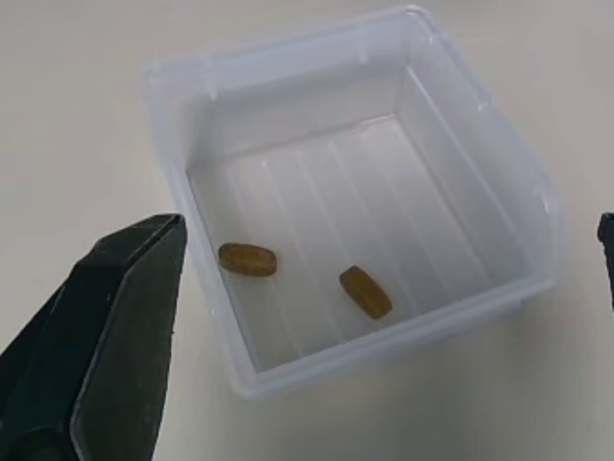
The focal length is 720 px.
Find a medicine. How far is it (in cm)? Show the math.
Position in the image: (356, 281)
Edge pixels: (344, 271), (385, 312)
Size in the image = √((385 - 344)² + (312 - 271)²) = 58 px
Real size ≈ 1.9 cm
Depth = focal length × real size / size in the image = 720 × 1.9 / 58 = 23.6 cm
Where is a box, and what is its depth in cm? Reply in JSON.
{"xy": [339, 148], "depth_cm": 28.3}
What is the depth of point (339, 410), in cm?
21.7
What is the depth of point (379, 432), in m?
0.21
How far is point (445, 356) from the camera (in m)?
0.23
